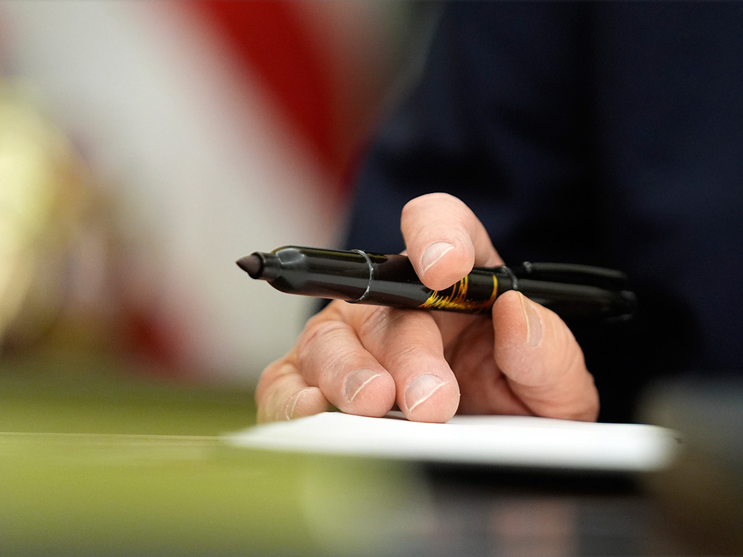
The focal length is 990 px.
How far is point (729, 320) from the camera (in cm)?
37.3
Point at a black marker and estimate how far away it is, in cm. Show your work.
Pixel: (460, 296)
Edges: (237, 263), (632, 296)
Size in pixels = √((632 - 237)² + (296 - 263)²) = 396 px
Real size ≈ 13.0 cm
Distance = focal length · real size / size in pixels = 990 · 13.0 / 396 = 32.5 cm
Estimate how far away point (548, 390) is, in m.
0.346
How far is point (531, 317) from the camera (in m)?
0.331
